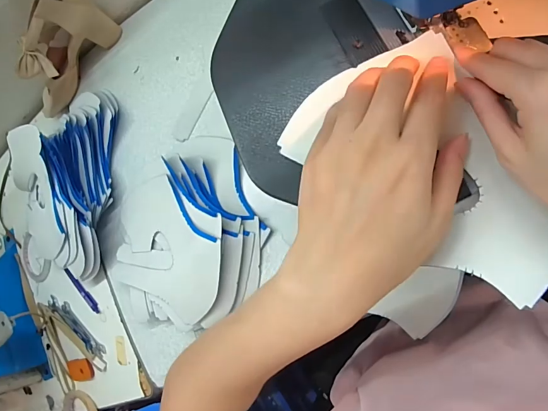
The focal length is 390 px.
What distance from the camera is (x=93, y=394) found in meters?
0.571

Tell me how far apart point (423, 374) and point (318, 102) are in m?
0.252

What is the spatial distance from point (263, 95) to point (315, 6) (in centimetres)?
7.4

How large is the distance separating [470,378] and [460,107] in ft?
0.719

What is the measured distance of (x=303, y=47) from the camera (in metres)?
0.251

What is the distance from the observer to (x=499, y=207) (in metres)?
0.199

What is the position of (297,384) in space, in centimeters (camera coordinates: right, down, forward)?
(3.8, 39.3, 79.1)

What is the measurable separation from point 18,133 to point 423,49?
0.558 m

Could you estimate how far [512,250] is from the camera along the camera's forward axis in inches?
7.67

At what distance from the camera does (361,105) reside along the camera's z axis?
7.51 inches

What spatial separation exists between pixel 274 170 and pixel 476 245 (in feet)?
0.444

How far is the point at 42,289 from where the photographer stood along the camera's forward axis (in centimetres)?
62.8

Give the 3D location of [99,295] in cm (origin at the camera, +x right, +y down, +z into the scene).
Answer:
(-28.0, 13.7, 55.6)

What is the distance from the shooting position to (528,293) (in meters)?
0.189

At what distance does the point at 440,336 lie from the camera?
365 millimetres

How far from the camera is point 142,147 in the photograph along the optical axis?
1.714 feet

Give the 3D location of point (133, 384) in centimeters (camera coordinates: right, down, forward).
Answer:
(-23.1, 27.0, 53.0)
